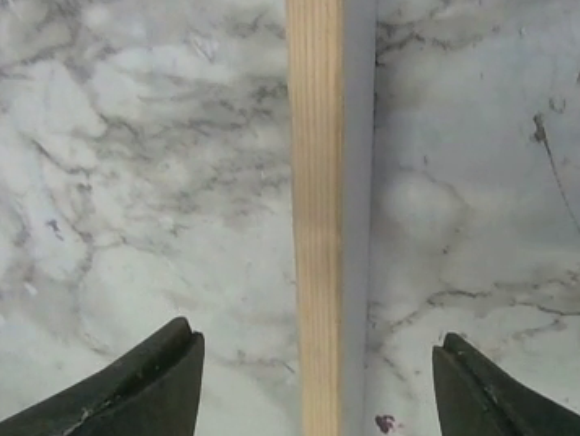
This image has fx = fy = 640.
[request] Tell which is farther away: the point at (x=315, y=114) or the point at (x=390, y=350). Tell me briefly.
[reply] Looks like the point at (x=390, y=350).
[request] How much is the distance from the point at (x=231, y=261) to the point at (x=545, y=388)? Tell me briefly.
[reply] Close to 0.112m.
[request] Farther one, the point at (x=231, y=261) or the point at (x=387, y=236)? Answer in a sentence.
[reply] That would be the point at (x=231, y=261).
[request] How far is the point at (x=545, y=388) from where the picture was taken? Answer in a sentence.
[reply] It's about 0.185m away.
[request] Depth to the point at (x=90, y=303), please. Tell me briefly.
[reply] Depth: 0.278m.
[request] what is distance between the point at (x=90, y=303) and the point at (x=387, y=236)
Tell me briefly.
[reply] Estimated: 0.148m.
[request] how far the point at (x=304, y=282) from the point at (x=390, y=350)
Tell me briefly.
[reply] ~0.047m
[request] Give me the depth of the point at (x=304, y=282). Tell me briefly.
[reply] Maybe 0.182m.
